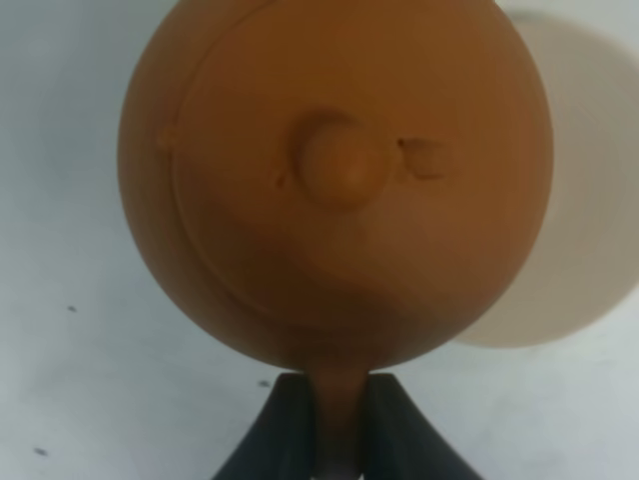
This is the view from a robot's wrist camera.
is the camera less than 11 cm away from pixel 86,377 nope
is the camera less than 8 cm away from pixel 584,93 nope
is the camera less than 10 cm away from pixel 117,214 nope
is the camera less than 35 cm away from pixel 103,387 yep
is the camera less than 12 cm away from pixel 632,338 nope
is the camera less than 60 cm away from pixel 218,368 yep
